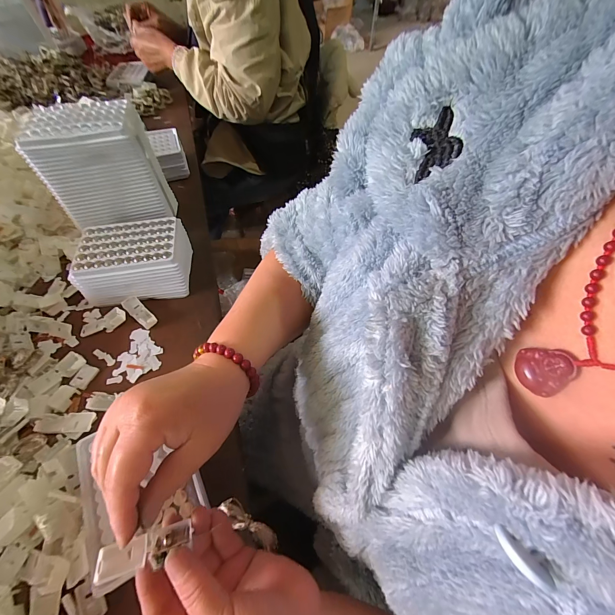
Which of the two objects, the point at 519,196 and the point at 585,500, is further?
the point at 519,196

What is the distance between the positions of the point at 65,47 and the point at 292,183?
0.847m

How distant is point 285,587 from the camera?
8.02 inches

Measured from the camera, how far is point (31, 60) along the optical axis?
784 mm

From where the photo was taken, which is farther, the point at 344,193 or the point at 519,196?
the point at 344,193

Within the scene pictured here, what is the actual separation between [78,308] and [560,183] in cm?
51.4

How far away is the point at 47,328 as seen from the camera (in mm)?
380

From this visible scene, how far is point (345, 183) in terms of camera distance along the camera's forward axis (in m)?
0.199

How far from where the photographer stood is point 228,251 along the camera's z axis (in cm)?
108.9

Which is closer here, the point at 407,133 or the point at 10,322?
the point at 407,133

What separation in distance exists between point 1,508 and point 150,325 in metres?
0.209

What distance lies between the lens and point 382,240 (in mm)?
176

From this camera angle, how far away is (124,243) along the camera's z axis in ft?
1.268

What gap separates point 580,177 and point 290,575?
0.293 m

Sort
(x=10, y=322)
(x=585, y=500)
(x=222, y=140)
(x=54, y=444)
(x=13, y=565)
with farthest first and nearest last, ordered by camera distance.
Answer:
(x=222, y=140) > (x=10, y=322) > (x=54, y=444) > (x=13, y=565) > (x=585, y=500)

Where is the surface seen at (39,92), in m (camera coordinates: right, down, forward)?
(-0.665, -0.533, 0.730)

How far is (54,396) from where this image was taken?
32.4 centimetres

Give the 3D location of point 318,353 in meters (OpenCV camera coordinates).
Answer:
(0.010, 0.042, 0.265)

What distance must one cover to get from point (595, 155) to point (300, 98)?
0.878 metres

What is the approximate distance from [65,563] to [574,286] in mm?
409

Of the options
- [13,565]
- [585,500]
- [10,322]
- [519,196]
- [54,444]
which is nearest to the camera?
[585,500]

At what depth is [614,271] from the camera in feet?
0.435

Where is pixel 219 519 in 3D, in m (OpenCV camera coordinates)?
(-0.066, 0.158, 0.219)
